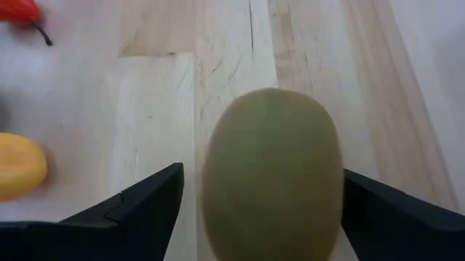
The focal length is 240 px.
How much left-right adjustment before the fingers are lined up with the olive-green oval fruit at (273,180) in meters?
Answer: Close to 0.003 m right.
